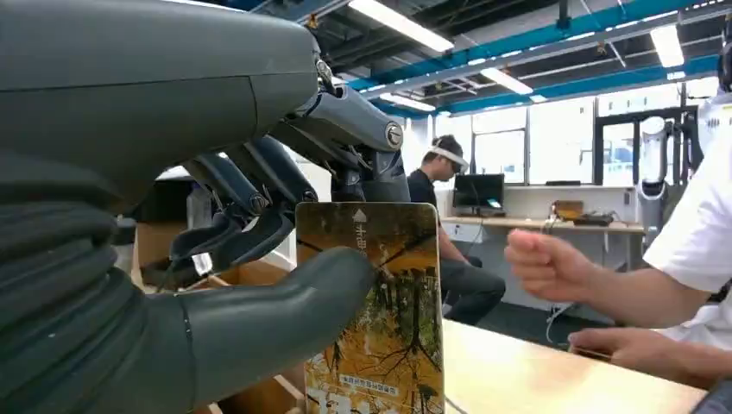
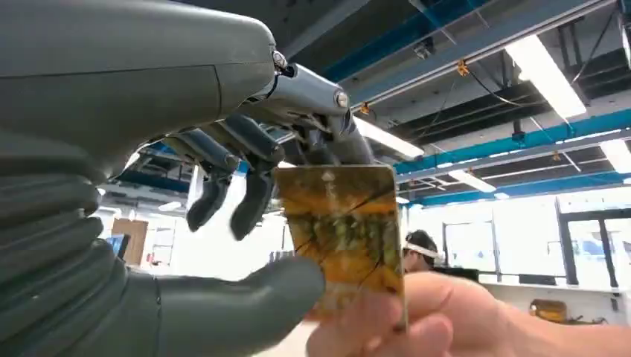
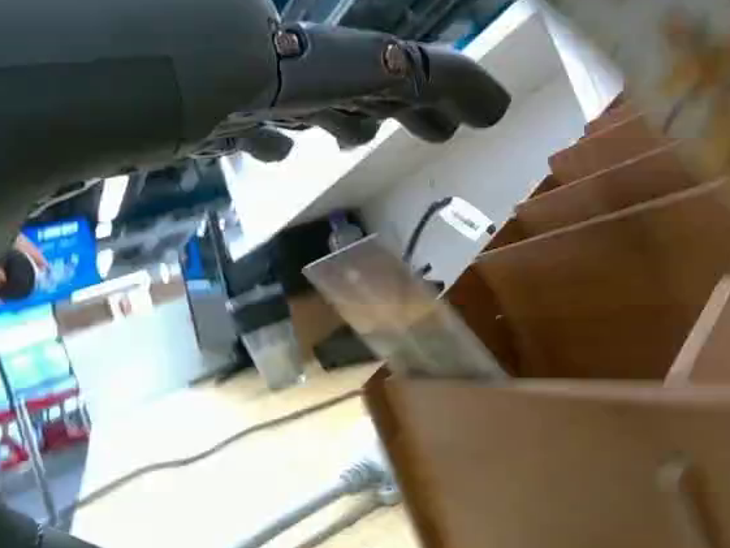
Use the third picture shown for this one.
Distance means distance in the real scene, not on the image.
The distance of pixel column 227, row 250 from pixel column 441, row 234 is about 1.7 feet.
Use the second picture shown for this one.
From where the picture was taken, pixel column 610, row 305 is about 6.0 feet away.
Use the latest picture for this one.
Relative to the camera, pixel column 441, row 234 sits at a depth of 2.6 feet.
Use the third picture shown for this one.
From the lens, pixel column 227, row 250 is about 3.7 feet away.
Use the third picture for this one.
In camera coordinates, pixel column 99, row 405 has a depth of 4.4 feet.
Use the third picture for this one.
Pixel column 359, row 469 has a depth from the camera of 0.8 feet.
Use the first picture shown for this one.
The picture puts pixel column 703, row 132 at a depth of 4.5 feet.
